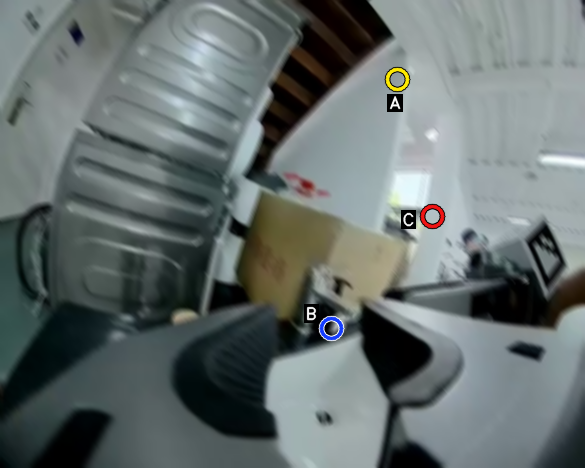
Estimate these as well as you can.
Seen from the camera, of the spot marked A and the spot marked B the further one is the spot marked A.
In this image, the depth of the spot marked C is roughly 136.3 centimetres.
